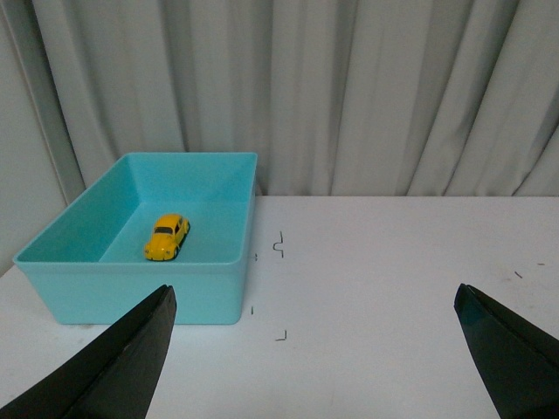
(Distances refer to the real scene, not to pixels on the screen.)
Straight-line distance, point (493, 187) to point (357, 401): 0.54 metres.
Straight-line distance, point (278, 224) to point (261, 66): 0.26 metres.
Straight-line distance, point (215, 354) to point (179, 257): 0.18 metres.
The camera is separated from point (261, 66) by 0.55 metres.
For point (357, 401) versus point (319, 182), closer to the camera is point (357, 401).
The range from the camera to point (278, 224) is 0.61 metres.
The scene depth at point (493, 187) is 0.68 metres.
